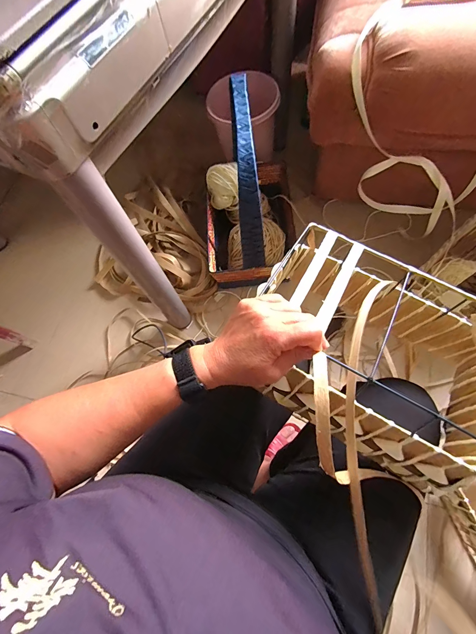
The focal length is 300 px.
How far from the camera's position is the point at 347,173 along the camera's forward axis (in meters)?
1.042

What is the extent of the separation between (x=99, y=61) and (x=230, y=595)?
55.0 cm

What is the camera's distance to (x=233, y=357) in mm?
302

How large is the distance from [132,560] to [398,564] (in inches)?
14.99

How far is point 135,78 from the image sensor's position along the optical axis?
410 mm

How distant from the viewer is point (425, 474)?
35.7cm

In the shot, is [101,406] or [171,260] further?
[171,260]

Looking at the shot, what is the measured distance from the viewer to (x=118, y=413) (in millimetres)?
301

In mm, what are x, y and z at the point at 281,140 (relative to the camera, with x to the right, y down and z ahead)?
(182, -736, 1241)

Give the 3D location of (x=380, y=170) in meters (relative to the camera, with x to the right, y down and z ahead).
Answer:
(0.362, -0.373, 0.759)

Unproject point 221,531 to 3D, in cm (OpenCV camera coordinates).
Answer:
(-1.3, 17.6, 24.5)

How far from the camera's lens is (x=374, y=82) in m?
0.635

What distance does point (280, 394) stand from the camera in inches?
16.24

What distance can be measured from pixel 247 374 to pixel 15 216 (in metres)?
1.472

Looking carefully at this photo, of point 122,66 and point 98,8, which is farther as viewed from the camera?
point 122,66

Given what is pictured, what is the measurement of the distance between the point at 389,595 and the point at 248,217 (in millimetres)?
670

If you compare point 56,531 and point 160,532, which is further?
point 160,532

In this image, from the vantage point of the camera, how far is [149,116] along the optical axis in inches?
20.22

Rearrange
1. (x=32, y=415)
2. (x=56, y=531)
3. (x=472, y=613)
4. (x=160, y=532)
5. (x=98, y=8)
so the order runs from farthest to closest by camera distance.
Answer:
(x=472, y=613) > (x=98, y=8) > (x=32, y=415) > (x=160, y=532) > (x=56, y=531)

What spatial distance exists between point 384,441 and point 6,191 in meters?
1.615

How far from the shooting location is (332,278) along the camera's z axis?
3.000 ft

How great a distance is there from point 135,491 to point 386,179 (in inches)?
42.07

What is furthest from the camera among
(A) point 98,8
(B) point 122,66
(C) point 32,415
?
(B) point 122,66
